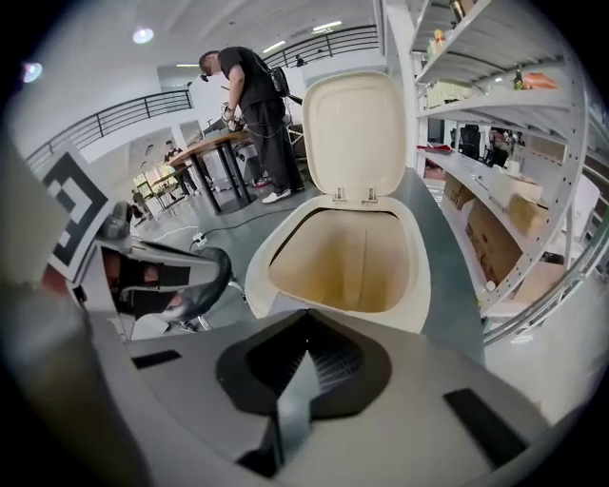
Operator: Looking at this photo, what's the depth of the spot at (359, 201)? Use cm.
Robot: ~27.5 centimetres
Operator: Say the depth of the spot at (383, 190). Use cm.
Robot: ~25.6 centimetres
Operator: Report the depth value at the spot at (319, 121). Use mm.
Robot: ~233 millimetres
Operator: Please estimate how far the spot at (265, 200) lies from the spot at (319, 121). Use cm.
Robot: ~127.8 centimetres
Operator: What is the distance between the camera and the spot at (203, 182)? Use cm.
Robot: ~129.1 centimetres
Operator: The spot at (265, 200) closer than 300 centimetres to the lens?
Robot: Yes
